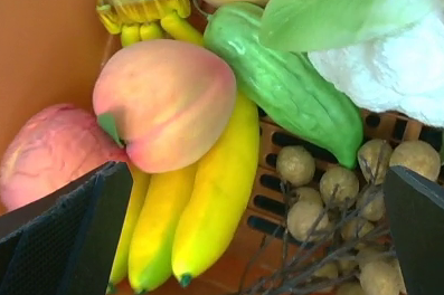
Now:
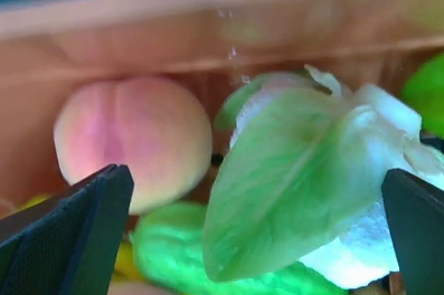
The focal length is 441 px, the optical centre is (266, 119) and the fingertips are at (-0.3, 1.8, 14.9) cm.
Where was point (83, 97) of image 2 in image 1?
out of view
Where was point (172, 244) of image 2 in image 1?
[244, 23]
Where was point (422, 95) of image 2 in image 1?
out of view
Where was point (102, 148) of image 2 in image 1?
out of view
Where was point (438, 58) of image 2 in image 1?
out of view
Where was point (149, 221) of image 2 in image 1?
[232, 5]
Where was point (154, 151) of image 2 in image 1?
out of view
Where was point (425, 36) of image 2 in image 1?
out of view
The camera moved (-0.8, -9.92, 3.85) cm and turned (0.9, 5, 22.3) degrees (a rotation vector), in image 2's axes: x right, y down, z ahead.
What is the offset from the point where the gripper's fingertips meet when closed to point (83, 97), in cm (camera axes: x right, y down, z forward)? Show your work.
Match in image 1: out of view, so can't triangulate
Estimated depth ≈ 21.6 cm
Right of the camera = (x - centre x) × depth / focal length = (83 - 266) × 21.6 / 441 = -9.0 cm
Down from the camera = (y - centre y) × depth / focal length = (97 - 119) × 21.6 / 441 = -1.1 cm
Offset = (right, down, depth) - fingertips = (-9.0, -1.1, 21.6) - (-0.3, 1.8, 14.9) = (-8.7, -2.9, 6.7) cm
Would closing now pinch that exact spot? no
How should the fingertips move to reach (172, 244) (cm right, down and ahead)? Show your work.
Match in image 1: (244, 23)
Lens distortion: small
Without the rotation = (244, 23) rotated by (-0.9, -5, -22.3) degrees = (172, 52)
Shift in y = 52 - 244 = -192 px
Pixels from centre = 52 - 119 = -67 px
Depth = (focal length × move down - pixels from centre × move ahead) / shift = (441 × (-9.92) - (-67) × 3.85) / (-192) = (-4374.72 - (-257.95)) / (-192) = -4116.77 / (-192) = 21.4 cm
Right of the camera = (x - centre x) × depth / focal length = (172 - 266) × 21.4 / 441 = -4.6 cm
Down from the camera = (y - centre y) × depth / focal length = (244 - 119) × 21.4 / 441 = 6.1 cm
Offset = (right, down, depth) - fingertips = (-4.6, 6.1, 21.4) - (-0.3, 1.8, 14.9) = (-4.3, 4.3, 6.5) cm
Would closing now pinch that exact spot? no
